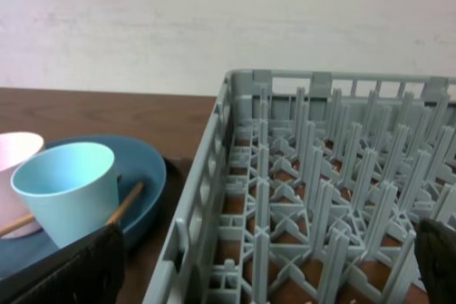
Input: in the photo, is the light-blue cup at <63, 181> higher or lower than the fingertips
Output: higher
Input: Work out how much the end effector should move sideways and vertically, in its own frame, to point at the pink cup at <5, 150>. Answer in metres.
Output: 0.261 metres to the left and 0.061 metres down
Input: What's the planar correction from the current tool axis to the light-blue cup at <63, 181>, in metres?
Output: 0.194 metres to the left and 0.083 metres down
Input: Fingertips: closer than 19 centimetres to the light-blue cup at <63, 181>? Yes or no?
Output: no
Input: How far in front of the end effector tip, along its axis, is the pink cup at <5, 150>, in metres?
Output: 0.189 metres
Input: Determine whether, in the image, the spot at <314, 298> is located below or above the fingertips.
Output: below
